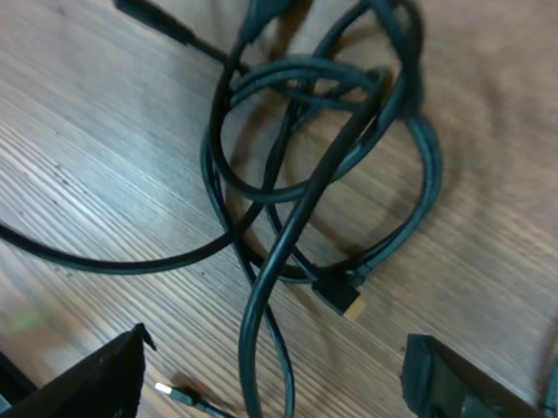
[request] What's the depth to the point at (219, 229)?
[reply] About 256 millimeters from the camera.
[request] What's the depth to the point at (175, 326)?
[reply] About 293 millimeters from the camera.
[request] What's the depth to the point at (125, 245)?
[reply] About 295 millimeters from the camera.
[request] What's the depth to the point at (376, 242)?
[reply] About 215 millimeters from the camera.
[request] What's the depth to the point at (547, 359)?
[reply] About 194 millimeters from the camera.
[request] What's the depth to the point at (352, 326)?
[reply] About 233 millimeters from the camera.
